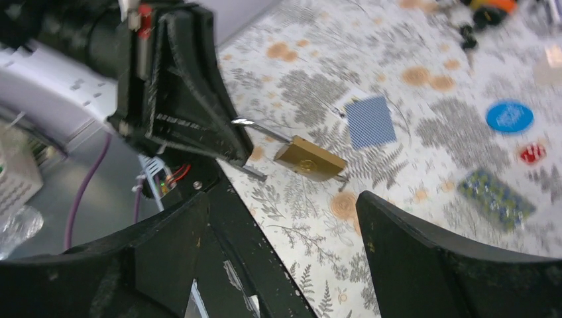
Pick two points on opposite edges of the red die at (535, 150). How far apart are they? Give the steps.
True span ~ 2.8 cm
Edge pixels: (523, 159), (543, 146)
Span in the image = sqrt((543 - 523)**2 + (159 - 146)**2) = 24 px
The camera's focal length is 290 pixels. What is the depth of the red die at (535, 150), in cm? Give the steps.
Depth = focal length * true span / span in the image = 290 * 2.8 / 24 = 33.8 cm
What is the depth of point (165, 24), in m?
0.18
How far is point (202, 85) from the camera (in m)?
0.21
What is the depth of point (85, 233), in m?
0.53
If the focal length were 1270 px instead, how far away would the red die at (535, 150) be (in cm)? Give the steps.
Depth = focal length * true span / span in the image = 1270 * 2.8 / 24 = 148.2 cm
